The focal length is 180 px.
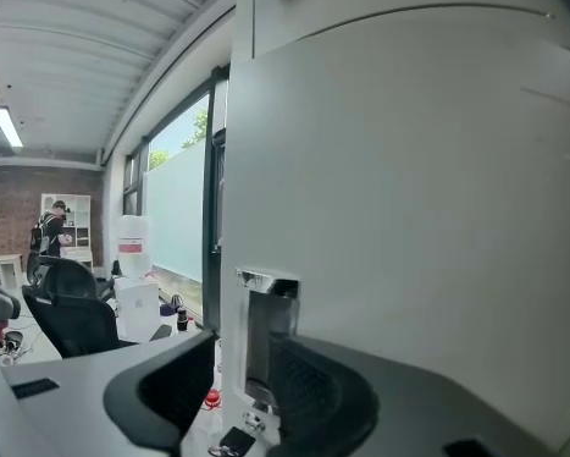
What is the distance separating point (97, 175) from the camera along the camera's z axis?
8.416ft

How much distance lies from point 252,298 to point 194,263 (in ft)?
5.315

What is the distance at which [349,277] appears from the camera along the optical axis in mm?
99

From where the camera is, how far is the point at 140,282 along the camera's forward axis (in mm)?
1014

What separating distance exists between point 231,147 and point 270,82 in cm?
6.3

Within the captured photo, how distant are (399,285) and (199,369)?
10.6 centimetres

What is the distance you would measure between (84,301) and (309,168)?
2.465 feet

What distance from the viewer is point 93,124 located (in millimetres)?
1720

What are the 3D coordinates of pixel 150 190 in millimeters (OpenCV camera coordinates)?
(-1733, -550, 2007)

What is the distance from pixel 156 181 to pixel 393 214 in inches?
98.13

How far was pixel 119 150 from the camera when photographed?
7.386 ft

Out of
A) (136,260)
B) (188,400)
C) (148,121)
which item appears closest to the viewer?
(188,400)

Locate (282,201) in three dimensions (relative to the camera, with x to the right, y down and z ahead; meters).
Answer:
(-0.001, -0.018, 0.123)

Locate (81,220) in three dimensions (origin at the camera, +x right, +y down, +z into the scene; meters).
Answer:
(-4.005, -0.271, 2.321)

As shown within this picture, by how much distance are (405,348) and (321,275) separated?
2.41 inches

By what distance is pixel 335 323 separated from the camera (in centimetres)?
10.1

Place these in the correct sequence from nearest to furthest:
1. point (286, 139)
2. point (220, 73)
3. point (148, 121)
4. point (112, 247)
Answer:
point (286, 139) → point (220, 73) → point (148, 121) → point (112, 247)

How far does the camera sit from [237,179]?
0.146 metres

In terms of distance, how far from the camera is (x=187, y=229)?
5.107ft

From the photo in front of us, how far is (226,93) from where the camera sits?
128.9cm

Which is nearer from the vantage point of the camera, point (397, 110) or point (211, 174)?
point (397, 110)

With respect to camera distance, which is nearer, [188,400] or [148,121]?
[188,400]

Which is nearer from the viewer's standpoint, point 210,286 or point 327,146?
point 327,146
